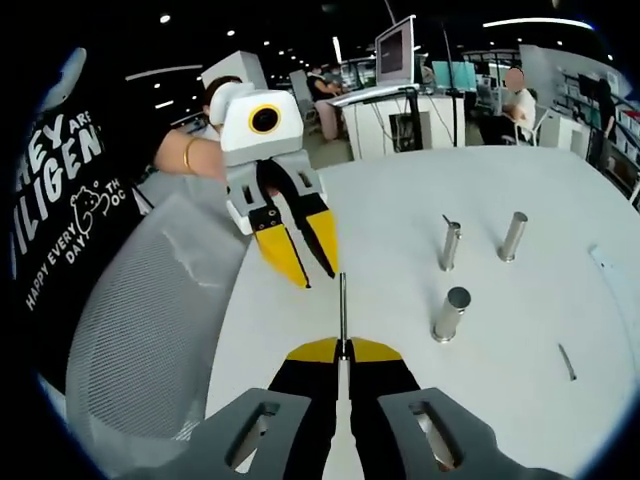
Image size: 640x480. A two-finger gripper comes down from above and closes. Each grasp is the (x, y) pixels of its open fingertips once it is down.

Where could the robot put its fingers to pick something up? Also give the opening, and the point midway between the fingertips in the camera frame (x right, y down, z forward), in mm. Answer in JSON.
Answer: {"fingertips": [[437, 252], [463, 241]], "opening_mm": 36, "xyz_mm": [126, 2, 202]}

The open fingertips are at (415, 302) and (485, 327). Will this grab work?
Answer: Yes

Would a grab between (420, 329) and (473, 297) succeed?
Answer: Yes

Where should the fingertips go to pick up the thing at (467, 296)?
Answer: [[428, 307], [471, 326]]

